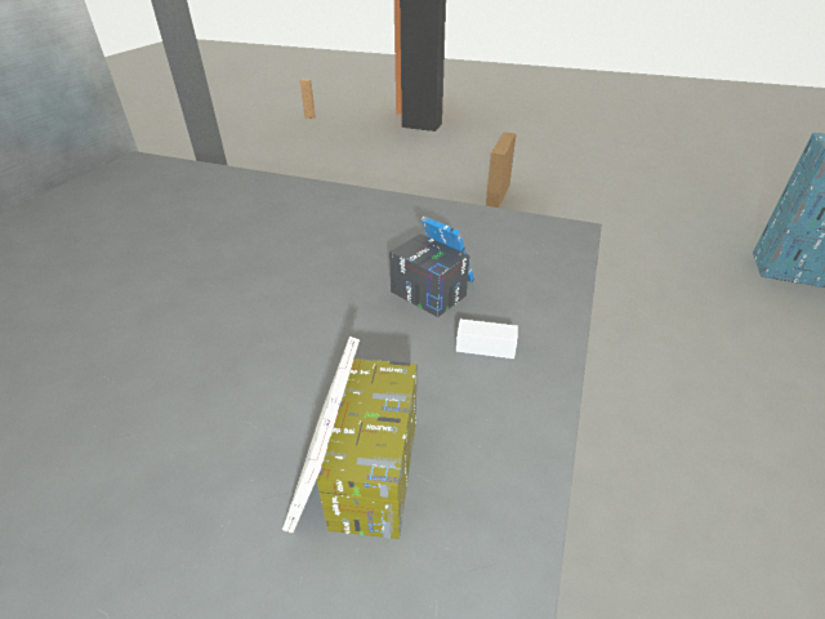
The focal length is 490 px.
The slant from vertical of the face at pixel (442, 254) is 90 degrees.
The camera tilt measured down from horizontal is 39 degrees.
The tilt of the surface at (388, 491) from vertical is 1 degree.
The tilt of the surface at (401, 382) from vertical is 90 degrees.
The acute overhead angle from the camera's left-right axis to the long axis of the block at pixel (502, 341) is 11 degrees.
